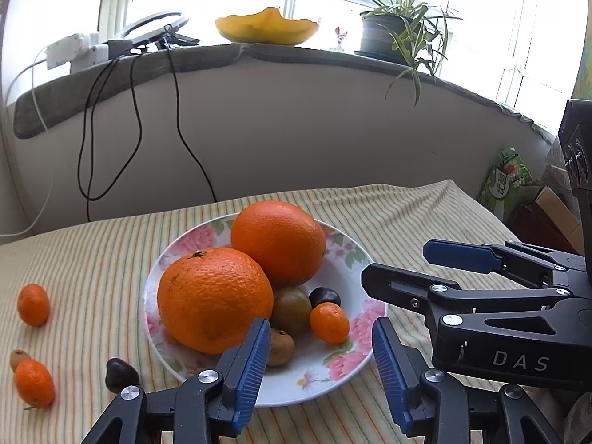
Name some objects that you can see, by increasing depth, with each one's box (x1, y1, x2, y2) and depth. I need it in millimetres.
black round fruit: [105, 358, 139, 394]; 127 mm
large orange fruit: [157, 248, 273, 354]; 130 mm
floral plate: [143, 214, 387, 407]; 156 mm
brown nut: [267, 328, 295, 367]; 158 mm
green round fruit: [270, 287, 312, 337]; 176 mm
large orange fruit: [231, 201, 326, 288]; 184 mm
black round fruit: [309, 287, 341, 308]; 194 mm
yellow bowl: [215, 7, 319, 46]; 296 mm

